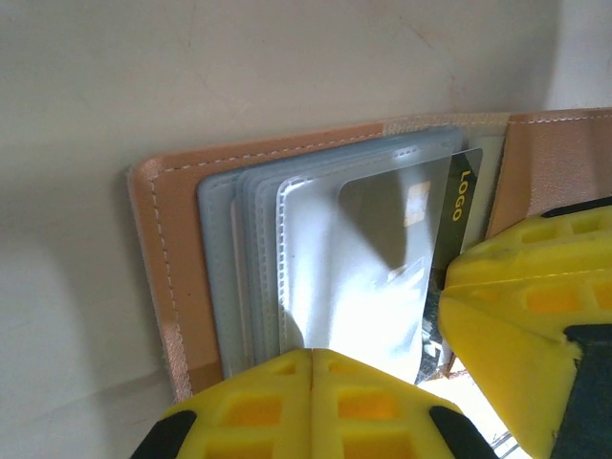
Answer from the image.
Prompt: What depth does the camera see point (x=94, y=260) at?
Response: 7.2 cm

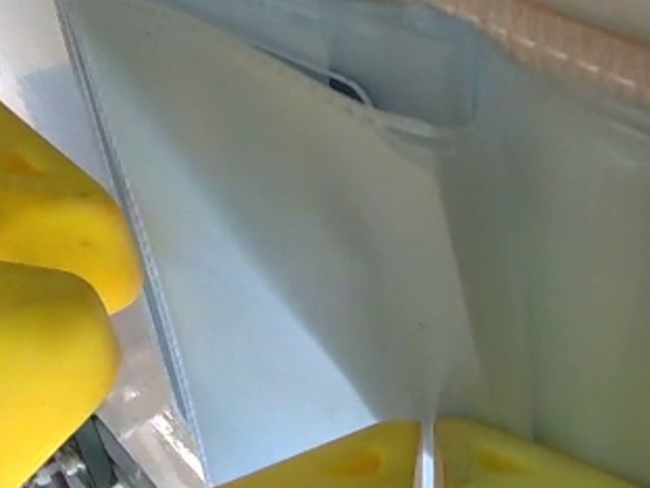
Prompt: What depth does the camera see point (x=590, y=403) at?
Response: 7.2 cm

